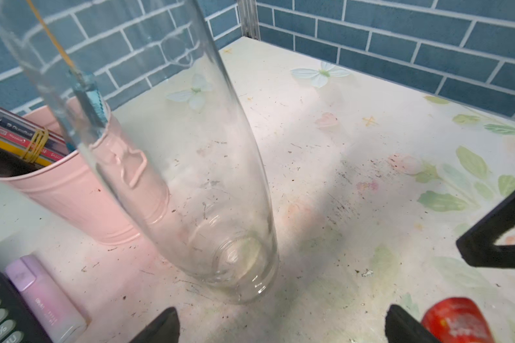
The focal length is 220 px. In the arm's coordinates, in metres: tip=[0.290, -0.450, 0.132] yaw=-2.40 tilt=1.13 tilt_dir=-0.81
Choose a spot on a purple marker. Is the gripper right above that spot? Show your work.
Purple marker: at (45, 300)
Going straight down, the gripper lands at: (286, 337)
Gap right in the picture ≈ -0.237 m
Gap up in the picture ≈ 0.029 m
Picture right, in the arm's axes = (cos(yaw), sin(yaw)) = (cos(-2.40), sin(-2.40)) = (-0.737, -0.675)
Picture up, in the arm's axes = (-sin(yaw), cos(yaw)) = (0.675, -0.737)
Move = gap right · picture right + gap up · picture up = -0.237 · (-0.737, -0.675) + 0.029 · (0.675, -0.737) = (0.194, 0.139) m
Target = tip + move = (0.290, -0.450) + (0.194, 0.139) = (0.484, -0.311) m
Distance to move = √(0.194² + 0.139²) = 0.239 m
Lined up (within 0.02 m)? 0.239 ≥ 0.02, so no
